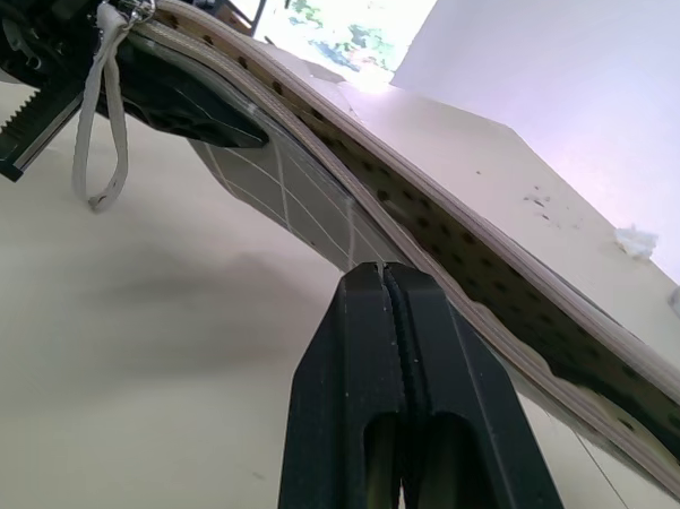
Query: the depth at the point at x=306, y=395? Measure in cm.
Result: About 6.1 cm from the camera.
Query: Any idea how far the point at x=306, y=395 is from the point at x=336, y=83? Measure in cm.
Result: Approximately 61.3 cm.
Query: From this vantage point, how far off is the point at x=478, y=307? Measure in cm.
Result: Roughly 10.2 cm from the viewpoint.
